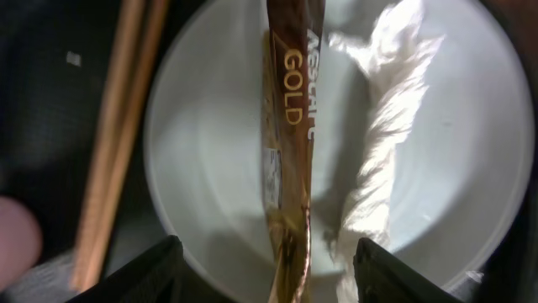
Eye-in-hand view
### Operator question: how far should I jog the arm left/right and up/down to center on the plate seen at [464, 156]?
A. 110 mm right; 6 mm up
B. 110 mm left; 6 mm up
A

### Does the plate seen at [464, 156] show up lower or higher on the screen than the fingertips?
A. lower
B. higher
B

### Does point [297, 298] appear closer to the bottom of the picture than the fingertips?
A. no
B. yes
B

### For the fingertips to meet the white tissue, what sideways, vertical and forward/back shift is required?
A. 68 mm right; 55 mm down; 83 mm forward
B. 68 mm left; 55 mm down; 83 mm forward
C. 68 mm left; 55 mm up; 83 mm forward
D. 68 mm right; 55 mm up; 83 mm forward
D

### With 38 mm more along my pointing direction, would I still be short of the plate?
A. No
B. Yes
B

